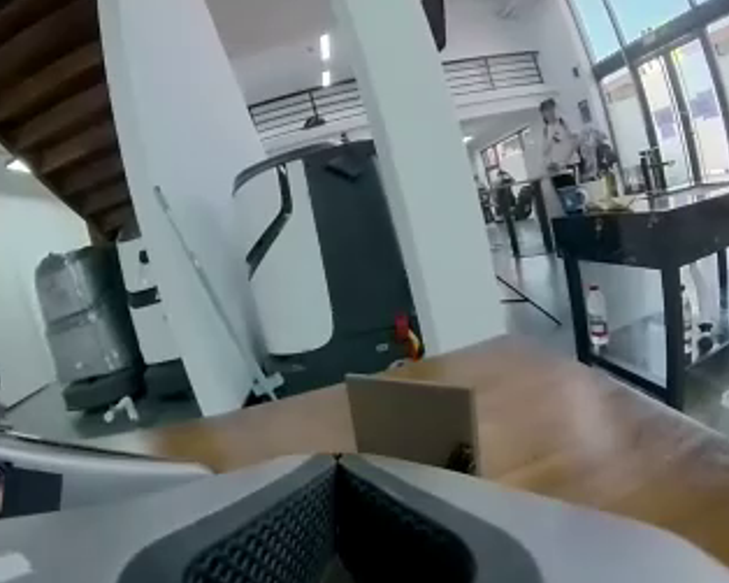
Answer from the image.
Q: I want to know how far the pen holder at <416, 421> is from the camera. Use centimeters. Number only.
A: 17.8
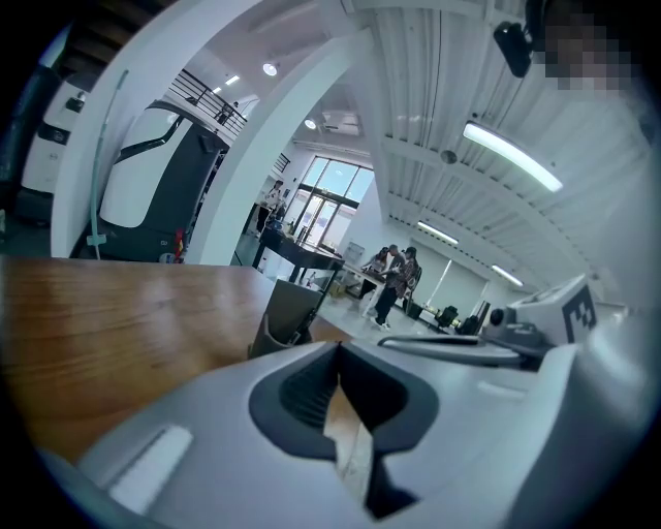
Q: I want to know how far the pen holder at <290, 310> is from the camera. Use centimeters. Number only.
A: 24.7
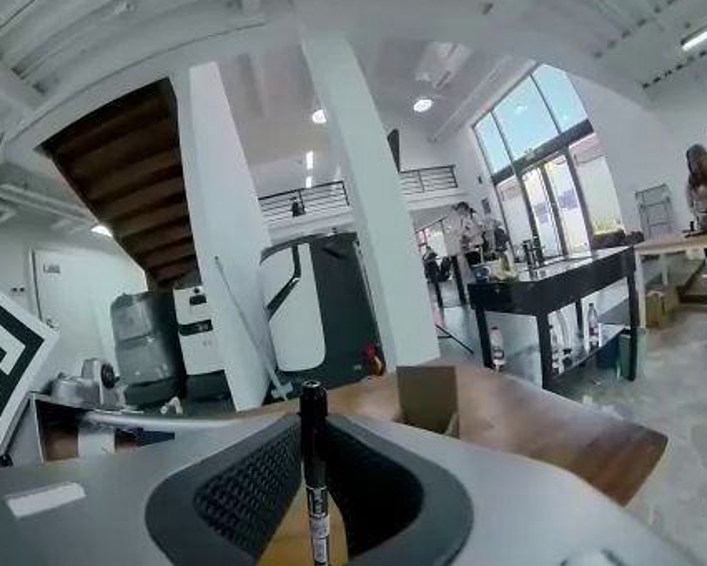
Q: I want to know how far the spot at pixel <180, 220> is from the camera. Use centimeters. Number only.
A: 211.1
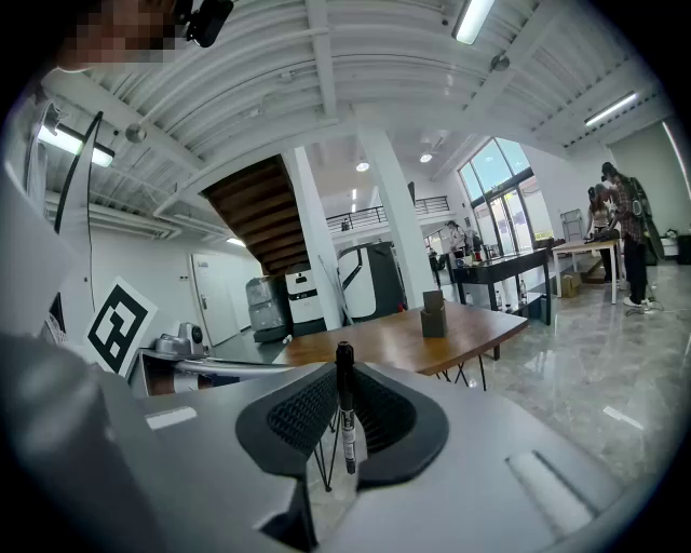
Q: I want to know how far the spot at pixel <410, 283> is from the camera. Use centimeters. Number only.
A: 132.4
